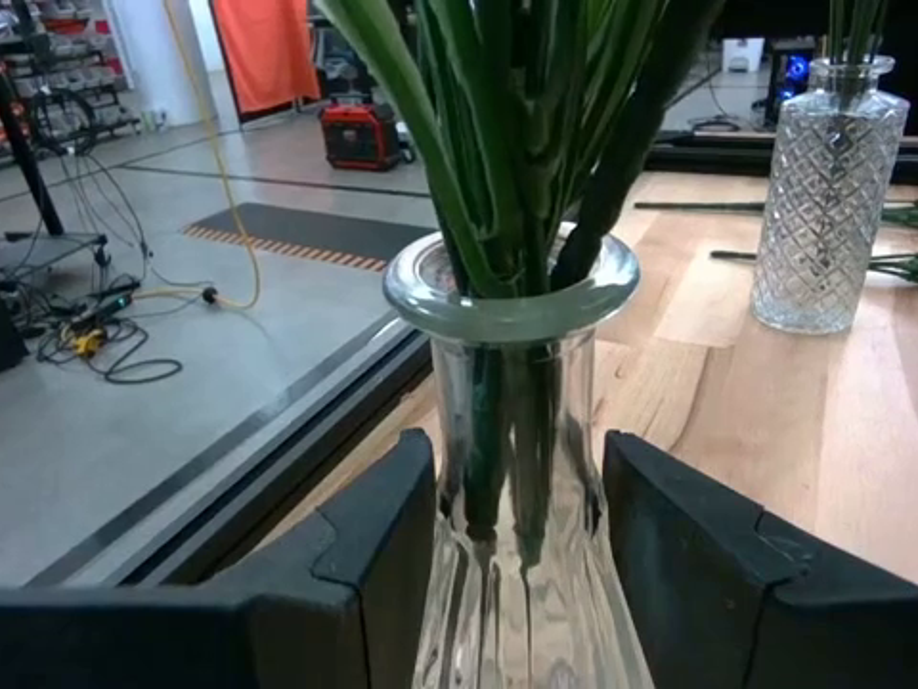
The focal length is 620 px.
What is the remaining forward travel for the fingers to reach the diamond-cut vase at pixel <844, 121>? Give it in centimetres. Spell it out.
twenty-one centimetres
In the gripper frame, where vertically is the diamond-cut vase at pixel <844, 121> compared with the gripper's line of pointing? Give it in centimetres. Spell it out.
up: six centimetres
sideways move needed to align with the diamond-cut vase at pixel <844, 121>? Give it in centimetres. Spell it out.
right: seventeen centimetres
